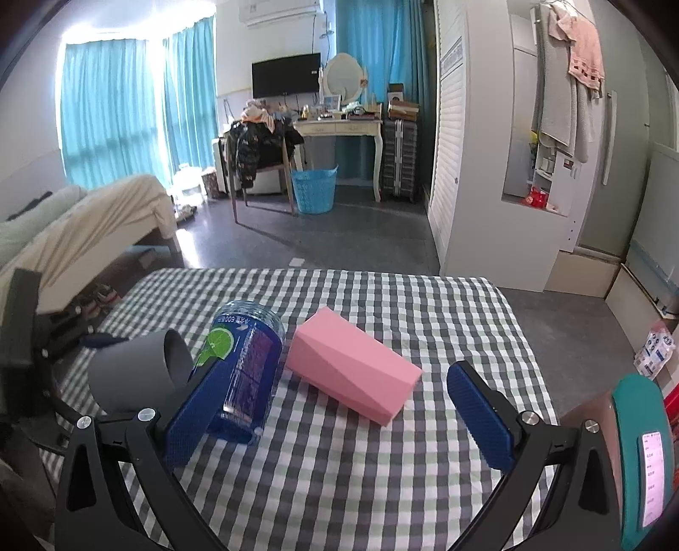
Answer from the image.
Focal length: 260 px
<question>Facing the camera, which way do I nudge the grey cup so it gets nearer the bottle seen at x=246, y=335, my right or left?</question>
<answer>left</answer>
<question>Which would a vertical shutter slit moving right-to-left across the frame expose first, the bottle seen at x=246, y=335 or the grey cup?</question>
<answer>the bottle</answer>
